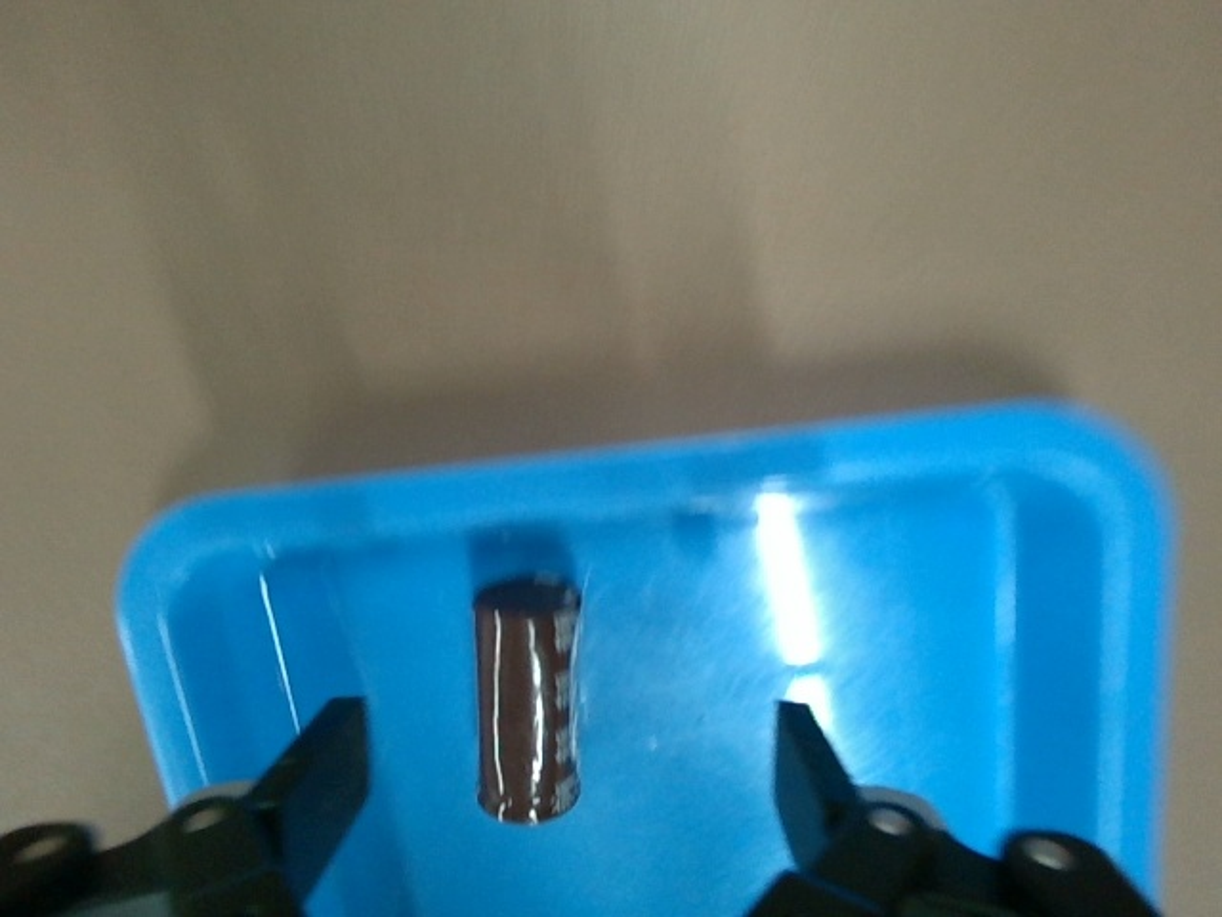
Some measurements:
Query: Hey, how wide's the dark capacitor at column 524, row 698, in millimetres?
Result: 26 mm, roughly.
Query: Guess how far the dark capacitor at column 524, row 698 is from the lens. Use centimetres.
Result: Maybe 19 cm.
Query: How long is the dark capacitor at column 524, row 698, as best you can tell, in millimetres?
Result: close to 68 mm
